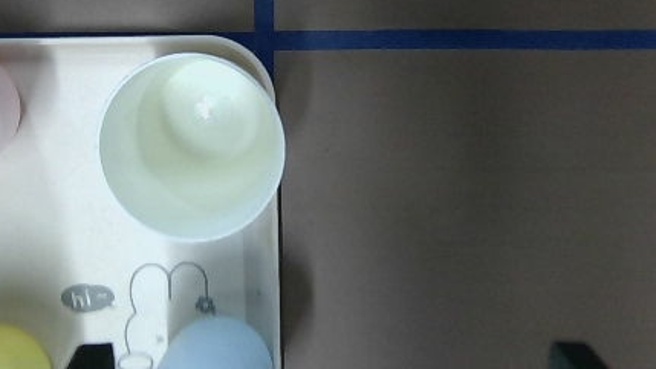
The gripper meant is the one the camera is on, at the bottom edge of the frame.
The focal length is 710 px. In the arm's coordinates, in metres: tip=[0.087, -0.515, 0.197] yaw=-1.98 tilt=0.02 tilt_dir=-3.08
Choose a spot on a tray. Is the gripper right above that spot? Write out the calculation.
Tray: at (37, 251)
Where the gripper would land: (306, 158)
Offset right in the picture ≈ -0.145 m
Offset up in the picture ≈ -0.048 m
Picture right, in the arm's axes = (cos(yaw), sin(yaw)) = (cos(-1.98), sin(-1.98)) = (-0.398, -0.917)
Picture up, in the arm's axes = (-sin(yaw), cos(yaw)) = (0.917, -0.398)
Move = offset right · picture right + offset up · picture up = -0.145 · (-0.398, -0.917) + (-0.048) · (0.917, -0.398) = (0.014, 0.152) m
Target = tip + move = (0.087, -0.515) + (0.014, 0.152) = (0.101, -0.363) m
Length of the move = √(0.014² + 0.152²) = 0.153 m
Lined up (within 0.02 m)? 0.153 ≥ 0.02, so no
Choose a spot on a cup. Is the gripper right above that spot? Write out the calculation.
Cup: at (190, 129)
Where the gripper would land: (306, 158)
Offset right in the picture ≈ -0.061 m
Offset up in the picture ≈ 0.017 m
Picture right, in the arm's axes = (cos(yaw), sin(yaw)) = (cos(-1.98), sin(-1.98)) = (-0.398, -0.917)
Picture up, in the arm's axes = (-sin(yaw), cos(yaw)) = (0.917, -0.398)
Move = offset right · picture right + offset up · picture up = -0.061 · (-0.398, -0.917) + 0.017 · (0.917, -0.398) = (0.040, 0.049) m
Target = tip + move = (0.087, -0.515) + (0.040, 0.049) = (0.127, -0.466) m
Length of the move = √(0.040² + 0.049²) = 0.063 m
Lined up (within 0.02 m)? 0.063 ≥ 0.02, so no
